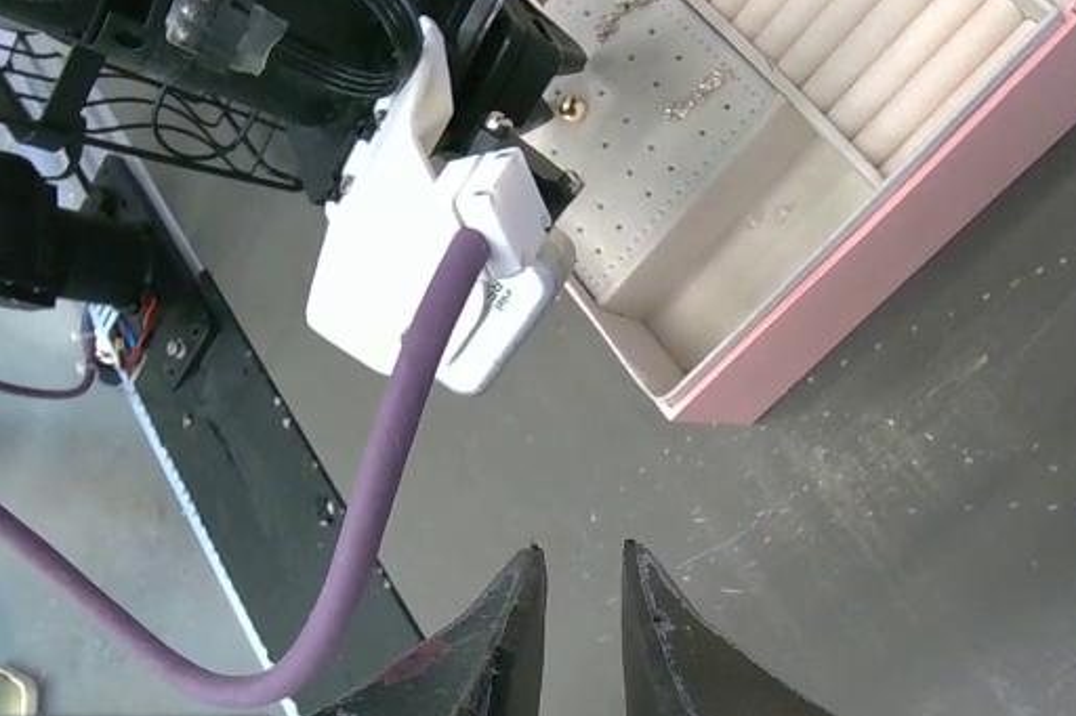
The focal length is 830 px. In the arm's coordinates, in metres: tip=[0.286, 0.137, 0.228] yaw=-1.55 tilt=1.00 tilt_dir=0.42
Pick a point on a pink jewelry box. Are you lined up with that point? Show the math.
Pink jewelry box: at (793, 116)
Going straight down, the gripper lands at: (863, 514)
Error right in the picture ≈ -0.008 m
Error up in the picture ≈ 0.140 m
Picture right, in the arm's axes = (cos(yaw), sin(yaw)) = (cos(-1.55), sin(-1.55)) = (0.021, -1.000)
Picture up, in the arm's axes = (-sin(yaw), cos(yaw)) = (1.000, 0.021)
Move = error right * picture right + error up * picture up = -0.008 * (0.021, -1.000) + 0.140 * (1.000, 0.021) = (0.140, 0.011) m
Goal = tip + move = (0.286, 0.137) + (0.140, 0.011) = (0.426, 0.148) m
Length of the move = sqrt(0.140^2 + 0.011^2) = 0.140 m
Lined up (within 0.02 m)? 0.140 >= 0.02, so no
